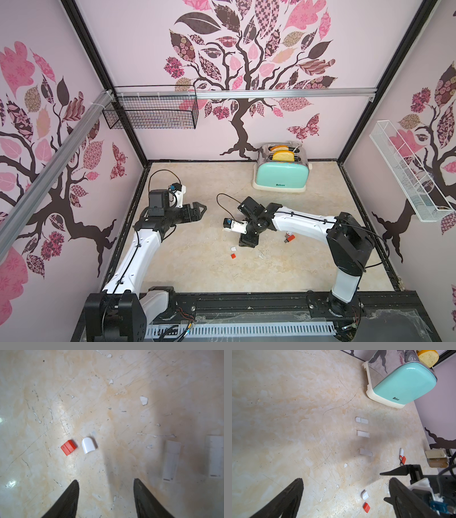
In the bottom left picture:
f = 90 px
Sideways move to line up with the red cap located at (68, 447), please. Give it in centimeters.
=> Left by 5.6 cm
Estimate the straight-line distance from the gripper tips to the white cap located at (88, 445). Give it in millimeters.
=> Around 59 mm
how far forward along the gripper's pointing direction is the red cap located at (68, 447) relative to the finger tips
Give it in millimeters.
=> Around 52 mm
